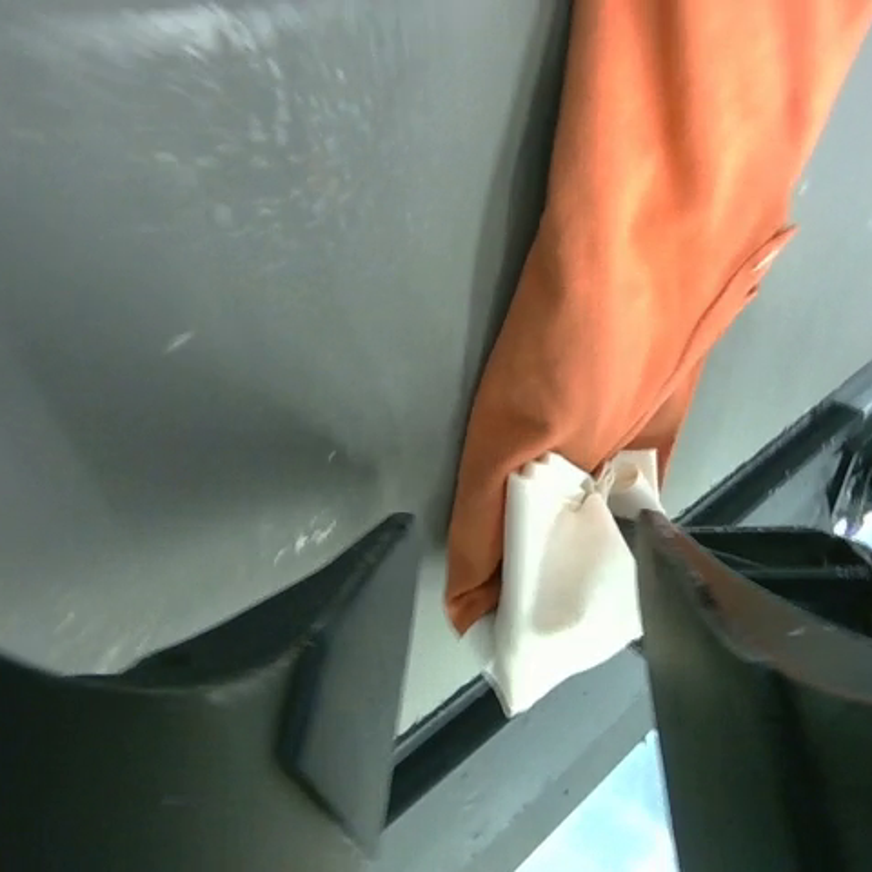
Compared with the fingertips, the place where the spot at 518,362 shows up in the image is higher.
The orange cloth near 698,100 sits 9.3 centimetres from the gripper's fingertips.
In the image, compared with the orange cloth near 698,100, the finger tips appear lower.
